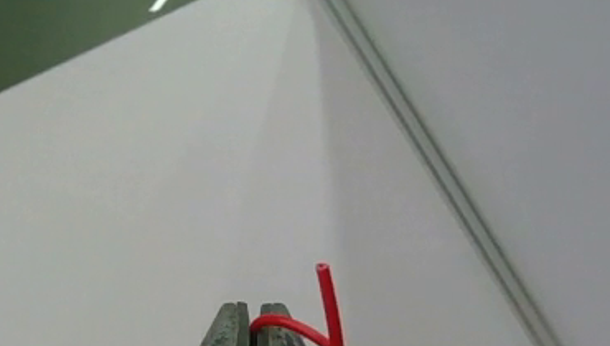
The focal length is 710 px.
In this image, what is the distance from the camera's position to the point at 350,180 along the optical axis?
992 millimetres

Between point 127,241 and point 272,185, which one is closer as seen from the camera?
point 127,241

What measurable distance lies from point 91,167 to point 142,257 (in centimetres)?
11.6

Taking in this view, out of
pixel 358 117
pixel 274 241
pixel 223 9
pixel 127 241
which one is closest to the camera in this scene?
pixel 127 241

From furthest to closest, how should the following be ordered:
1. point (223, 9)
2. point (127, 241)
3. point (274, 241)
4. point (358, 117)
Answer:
1. point (358, 117)
2. point (223, 9)
3. point (274, 241)
4. point (127, 241)

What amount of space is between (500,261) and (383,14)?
1.340 feet

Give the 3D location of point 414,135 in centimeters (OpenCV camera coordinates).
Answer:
(16.1, -5.3, 108.2)

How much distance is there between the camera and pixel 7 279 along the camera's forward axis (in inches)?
27.34

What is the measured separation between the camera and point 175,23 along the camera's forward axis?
907 mm

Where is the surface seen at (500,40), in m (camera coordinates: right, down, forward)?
(0.247, -0.168, 0.941)

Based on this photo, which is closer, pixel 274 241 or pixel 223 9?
pixel 274 241

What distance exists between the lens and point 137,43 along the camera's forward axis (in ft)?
2.850

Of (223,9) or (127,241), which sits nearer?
(127,241)

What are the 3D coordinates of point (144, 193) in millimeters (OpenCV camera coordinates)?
(-186, 25, 809)

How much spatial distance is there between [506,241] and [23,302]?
0.702 m

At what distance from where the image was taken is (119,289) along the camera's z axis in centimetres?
76.0

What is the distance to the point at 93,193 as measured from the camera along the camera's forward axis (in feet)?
2.539

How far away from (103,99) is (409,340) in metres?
0.512

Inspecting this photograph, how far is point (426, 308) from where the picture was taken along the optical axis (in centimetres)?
100.1

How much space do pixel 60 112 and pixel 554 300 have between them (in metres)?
0.752

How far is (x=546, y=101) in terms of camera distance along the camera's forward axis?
0.937 meters

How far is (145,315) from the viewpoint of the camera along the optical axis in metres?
0.767

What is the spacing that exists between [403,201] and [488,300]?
0.679 feet
